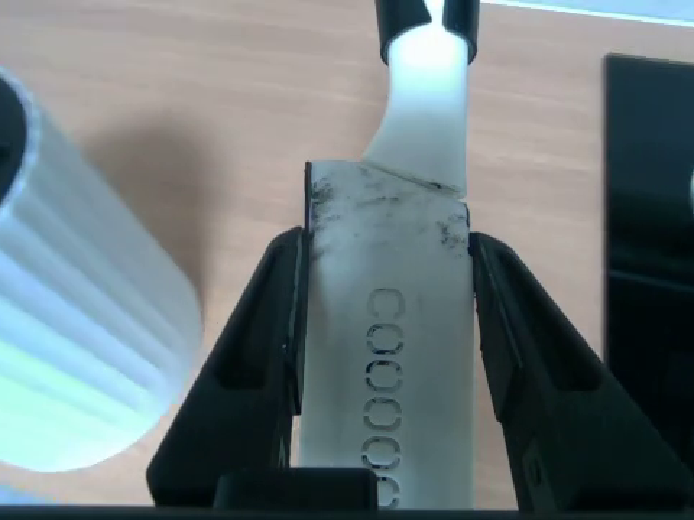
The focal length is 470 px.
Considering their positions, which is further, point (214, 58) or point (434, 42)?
point (214, 58)

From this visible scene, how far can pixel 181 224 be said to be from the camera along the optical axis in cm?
42.3

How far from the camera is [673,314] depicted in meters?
0.33

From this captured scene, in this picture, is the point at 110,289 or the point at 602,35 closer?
the point at 110,289

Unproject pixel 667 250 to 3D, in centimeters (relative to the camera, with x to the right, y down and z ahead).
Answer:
(24.5, -0.7, 35.5)

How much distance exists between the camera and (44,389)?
0.750ft

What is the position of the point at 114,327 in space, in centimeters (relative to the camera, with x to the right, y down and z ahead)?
(-12.2, 3.5, 24.9)

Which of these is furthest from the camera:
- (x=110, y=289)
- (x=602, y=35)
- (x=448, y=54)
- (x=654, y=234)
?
(x=602, y=35)

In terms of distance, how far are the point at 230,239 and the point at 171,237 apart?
5.6 centimetres

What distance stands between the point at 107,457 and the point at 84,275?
0.15m

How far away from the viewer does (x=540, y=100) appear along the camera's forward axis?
46.0cm

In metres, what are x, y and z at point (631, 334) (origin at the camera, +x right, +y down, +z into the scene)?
(0.200, 0.052, 0.327)

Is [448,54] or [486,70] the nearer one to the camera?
[448,54]

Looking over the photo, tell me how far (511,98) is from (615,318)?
0.793 feet

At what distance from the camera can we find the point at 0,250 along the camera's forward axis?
0.18 m

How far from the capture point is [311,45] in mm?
526

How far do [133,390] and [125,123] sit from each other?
1.035ft

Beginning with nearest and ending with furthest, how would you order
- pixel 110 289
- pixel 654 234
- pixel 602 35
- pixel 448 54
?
1. pixel 448 54
2. pixel 110 289
3. pixel 654 234
4. pixel 602 35

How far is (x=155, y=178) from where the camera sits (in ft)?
1.47

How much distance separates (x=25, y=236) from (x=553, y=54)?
1.612ft

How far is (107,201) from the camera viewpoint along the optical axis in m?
0.25

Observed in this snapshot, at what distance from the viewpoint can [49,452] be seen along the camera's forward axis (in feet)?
0.89

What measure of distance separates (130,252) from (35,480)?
174 mm
